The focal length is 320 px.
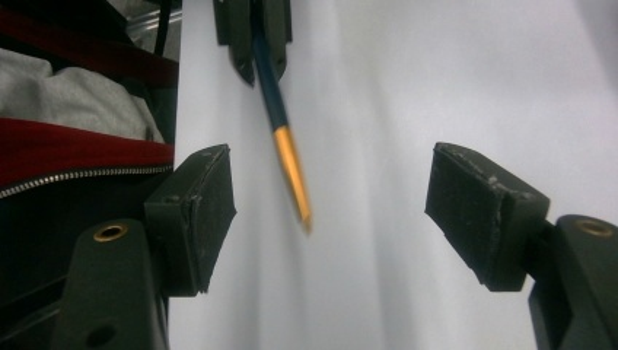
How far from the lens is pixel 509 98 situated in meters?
0.178

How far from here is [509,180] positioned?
2.92 inches

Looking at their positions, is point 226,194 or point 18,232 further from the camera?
point 18,232

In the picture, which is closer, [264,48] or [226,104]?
[264,48]

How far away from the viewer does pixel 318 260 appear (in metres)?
0.176

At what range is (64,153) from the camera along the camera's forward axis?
192 millimetres

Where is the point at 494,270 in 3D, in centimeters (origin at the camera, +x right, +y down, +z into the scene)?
(4.3, 2.2, 7.3)

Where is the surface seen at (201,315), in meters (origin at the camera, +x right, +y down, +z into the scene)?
(-0.062, 0.082, 0.183)

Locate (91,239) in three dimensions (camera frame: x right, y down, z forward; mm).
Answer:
(-47, 14, 68)

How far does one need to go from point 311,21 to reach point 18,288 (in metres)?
0.243

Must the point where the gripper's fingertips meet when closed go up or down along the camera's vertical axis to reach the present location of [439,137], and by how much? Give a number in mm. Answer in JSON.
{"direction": "up", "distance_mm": 28}

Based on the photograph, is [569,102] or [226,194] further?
[569,102]

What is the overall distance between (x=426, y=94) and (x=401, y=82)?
17 millimetres

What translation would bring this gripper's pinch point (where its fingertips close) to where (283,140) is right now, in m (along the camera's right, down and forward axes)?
(-0.018, -0.019, 0.004)

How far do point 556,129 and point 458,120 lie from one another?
0.158ft

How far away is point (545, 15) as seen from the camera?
18.8 cm

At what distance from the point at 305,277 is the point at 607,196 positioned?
0.508ft

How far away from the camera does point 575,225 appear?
2.54 inches

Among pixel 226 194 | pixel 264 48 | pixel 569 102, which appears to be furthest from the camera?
pixel 569 102

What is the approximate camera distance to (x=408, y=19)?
21.0cm

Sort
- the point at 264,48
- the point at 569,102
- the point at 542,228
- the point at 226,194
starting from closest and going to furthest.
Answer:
the point at 542,228
the point at 226,194
the point at 264,48
the point at 569,102

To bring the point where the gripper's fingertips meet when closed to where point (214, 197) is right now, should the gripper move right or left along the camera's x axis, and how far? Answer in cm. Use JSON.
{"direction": "left", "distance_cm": 3.4}

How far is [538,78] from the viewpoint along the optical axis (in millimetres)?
177

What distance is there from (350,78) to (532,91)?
104 millimetres

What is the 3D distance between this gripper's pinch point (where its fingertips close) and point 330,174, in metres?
0.078

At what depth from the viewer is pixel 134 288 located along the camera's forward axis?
0.182 ft

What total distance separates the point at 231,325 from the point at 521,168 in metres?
0.179
